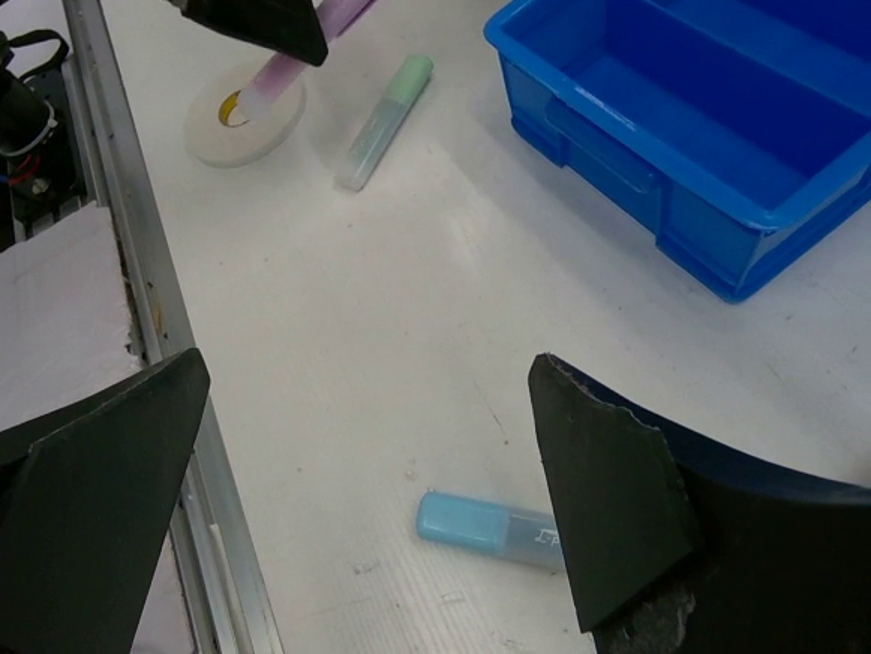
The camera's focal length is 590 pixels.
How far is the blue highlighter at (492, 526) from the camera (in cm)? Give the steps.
Physical size ~ 2.5 cm
Endpoints: (487, 555), (498, 503)
Size in pixels = sqrt((498 - 487)**2 + (555 - 503)**2) = 53 px
Depth = focal length * physical size / size in pixels = 590 * 2.5 / 53 = 27.8 cm
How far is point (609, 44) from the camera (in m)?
0.390
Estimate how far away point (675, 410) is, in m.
0.297
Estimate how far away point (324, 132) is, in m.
0.460
